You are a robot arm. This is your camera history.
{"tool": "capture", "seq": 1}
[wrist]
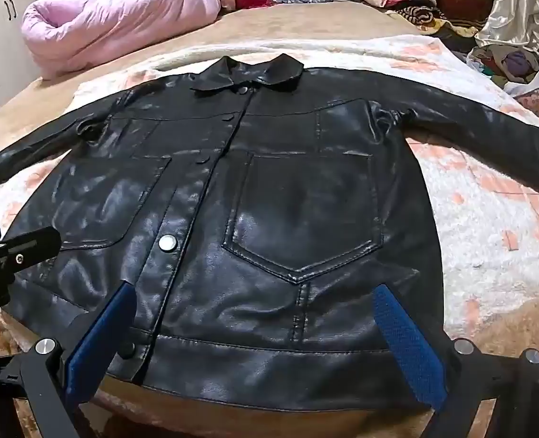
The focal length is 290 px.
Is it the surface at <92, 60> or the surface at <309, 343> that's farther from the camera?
the surface at <92, 60>

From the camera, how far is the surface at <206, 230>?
about 24.0 centimeters

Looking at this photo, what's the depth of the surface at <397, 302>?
about 9.4 centimeters

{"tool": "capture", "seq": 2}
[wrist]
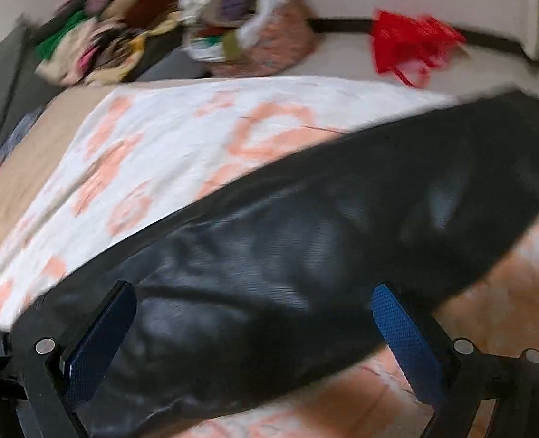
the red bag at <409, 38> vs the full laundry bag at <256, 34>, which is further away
the full laundry bag

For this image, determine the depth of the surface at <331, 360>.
about 13.4 centimeters

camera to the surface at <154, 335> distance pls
about 14.9 centimeters

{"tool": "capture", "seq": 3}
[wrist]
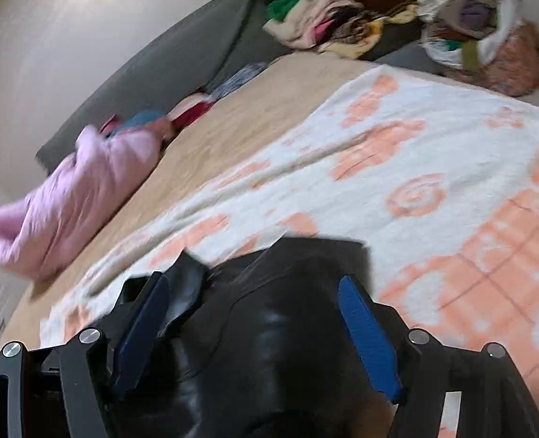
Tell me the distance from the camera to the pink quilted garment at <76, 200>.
about 89.0 centimeters

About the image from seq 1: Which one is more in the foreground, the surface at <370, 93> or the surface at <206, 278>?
the surface at <206, 278>

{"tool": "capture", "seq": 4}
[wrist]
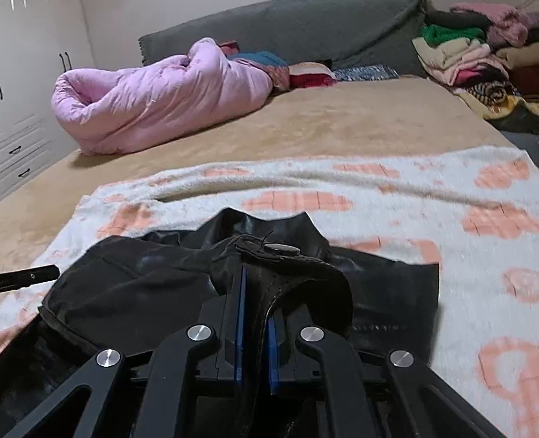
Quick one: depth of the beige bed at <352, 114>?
about 89.9 centimeters

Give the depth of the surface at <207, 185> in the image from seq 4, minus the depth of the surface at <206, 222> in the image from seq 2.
36.2 centimeters

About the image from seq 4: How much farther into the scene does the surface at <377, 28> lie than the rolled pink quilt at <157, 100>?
about 54.5 centimeters

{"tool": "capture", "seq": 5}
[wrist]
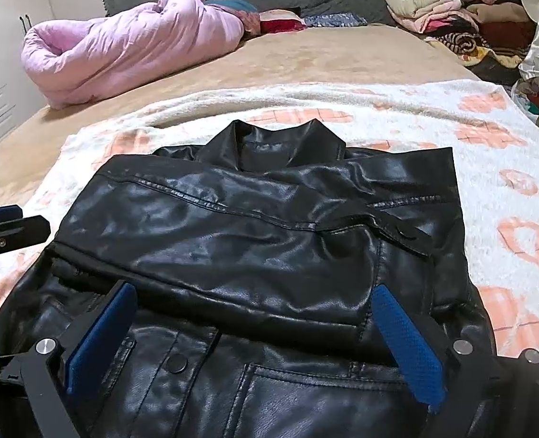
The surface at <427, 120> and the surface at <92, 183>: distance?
about 52.7 centimeters

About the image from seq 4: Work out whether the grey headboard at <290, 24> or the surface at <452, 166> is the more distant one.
the grey headboard at <290, 24>

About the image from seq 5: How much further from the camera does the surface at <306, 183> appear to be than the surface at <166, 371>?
about 10.0 centimeters

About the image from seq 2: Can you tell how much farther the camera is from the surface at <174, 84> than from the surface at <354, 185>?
about 28.5 centimeters

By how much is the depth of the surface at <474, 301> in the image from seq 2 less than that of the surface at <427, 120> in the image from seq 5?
29.7 centimeters

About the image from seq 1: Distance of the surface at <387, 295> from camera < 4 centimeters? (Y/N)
N

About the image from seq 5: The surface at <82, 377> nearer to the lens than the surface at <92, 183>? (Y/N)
Y

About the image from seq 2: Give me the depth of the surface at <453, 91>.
about 80.8 centimeters

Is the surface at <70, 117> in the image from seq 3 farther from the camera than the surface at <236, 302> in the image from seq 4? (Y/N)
Y

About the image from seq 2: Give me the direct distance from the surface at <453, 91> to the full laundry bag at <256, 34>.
about 81.6 centimeters

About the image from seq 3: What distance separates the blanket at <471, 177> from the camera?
about 23.5 centimeters

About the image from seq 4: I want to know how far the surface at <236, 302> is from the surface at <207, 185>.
about 47.1 centimeters

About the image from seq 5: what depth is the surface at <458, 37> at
about 98.9 centimeters

